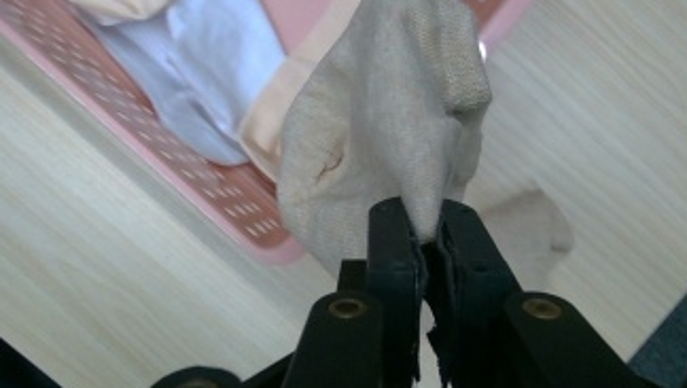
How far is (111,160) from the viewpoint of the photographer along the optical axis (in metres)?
0.328

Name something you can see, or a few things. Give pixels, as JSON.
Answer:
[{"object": "beige sock", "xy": [386, 134]}]

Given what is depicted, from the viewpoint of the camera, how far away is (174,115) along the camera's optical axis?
0.989 ft

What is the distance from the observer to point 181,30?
0.283 metres

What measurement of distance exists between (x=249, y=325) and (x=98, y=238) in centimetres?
12.0

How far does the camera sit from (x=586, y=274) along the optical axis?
0.310 meters

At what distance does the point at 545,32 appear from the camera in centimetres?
31.4

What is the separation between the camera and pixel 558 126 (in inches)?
12.31

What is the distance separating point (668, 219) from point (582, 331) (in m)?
0.315

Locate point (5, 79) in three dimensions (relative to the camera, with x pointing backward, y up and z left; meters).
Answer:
(-0.331, 0.077, 0.229)

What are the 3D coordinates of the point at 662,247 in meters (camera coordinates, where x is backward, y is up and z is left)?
(-0.308, -0.038, -0.227)

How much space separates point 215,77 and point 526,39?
21.1 cm

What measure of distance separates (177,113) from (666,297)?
0.358 metres

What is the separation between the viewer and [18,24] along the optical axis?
25.3 cm

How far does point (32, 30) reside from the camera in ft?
0.866
